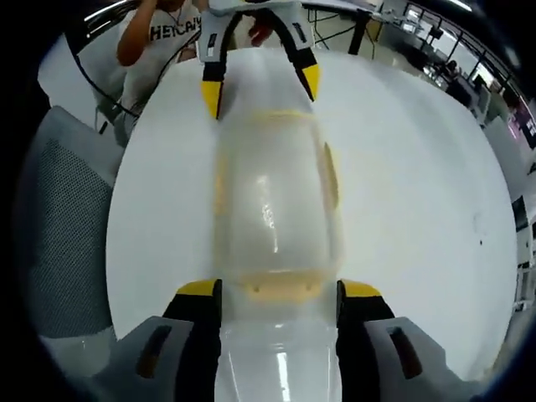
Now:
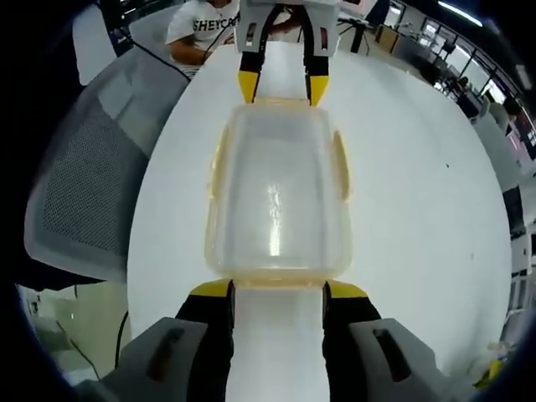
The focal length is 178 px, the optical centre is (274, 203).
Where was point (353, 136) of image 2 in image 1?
[389, 277]
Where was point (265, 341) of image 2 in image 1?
out of view
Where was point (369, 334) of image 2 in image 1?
on the gripper
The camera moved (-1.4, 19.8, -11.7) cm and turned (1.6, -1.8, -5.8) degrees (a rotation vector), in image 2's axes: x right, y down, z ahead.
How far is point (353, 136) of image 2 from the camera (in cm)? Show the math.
In image 1: (389, 277)
Lens distortion: too large to triangulate
Depth by eye ≈ 25.0 cm
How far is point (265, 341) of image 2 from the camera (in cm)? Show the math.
In image 1: out of view, so can't triangulate
Depth by eye ≈ 15.0 cm
